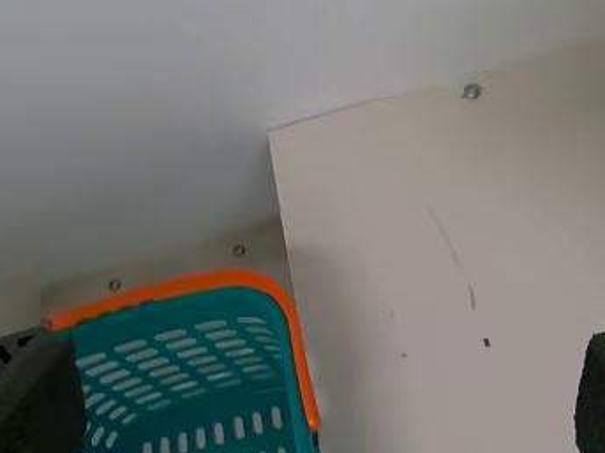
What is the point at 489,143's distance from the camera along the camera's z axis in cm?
52.8

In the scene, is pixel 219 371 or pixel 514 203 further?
pixel 219 371

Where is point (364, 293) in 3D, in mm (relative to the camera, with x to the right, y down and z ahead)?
(46, 50, 503)

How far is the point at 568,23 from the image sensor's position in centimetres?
52.5

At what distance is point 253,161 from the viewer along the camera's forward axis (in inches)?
24.57

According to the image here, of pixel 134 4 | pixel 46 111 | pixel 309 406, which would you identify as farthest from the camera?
pixel 46 111

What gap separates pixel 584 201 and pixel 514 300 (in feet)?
0.303

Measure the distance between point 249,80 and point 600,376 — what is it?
1.527 feet

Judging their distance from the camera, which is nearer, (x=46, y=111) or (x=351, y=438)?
(x=351, y=438)

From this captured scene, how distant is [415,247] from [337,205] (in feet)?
0.240

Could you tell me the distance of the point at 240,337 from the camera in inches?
21.52

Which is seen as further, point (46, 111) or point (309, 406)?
point (46, 111)

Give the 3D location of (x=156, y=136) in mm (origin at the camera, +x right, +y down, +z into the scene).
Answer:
(-117, -71, 581)

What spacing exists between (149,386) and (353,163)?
10.14 inches

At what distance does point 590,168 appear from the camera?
49.5 centimetres

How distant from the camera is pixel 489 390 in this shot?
0.445 meters

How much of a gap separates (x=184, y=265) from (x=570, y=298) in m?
0.406

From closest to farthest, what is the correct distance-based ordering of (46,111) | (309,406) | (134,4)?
1. (309,406)
2. (134,4)
3. (46,111)

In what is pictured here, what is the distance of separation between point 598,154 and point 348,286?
211 mm

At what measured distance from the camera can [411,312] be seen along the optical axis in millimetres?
485

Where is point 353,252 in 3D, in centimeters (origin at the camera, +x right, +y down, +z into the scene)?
(3.9, 2.1, 52.0)

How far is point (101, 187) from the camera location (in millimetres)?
630

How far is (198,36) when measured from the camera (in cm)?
49.6
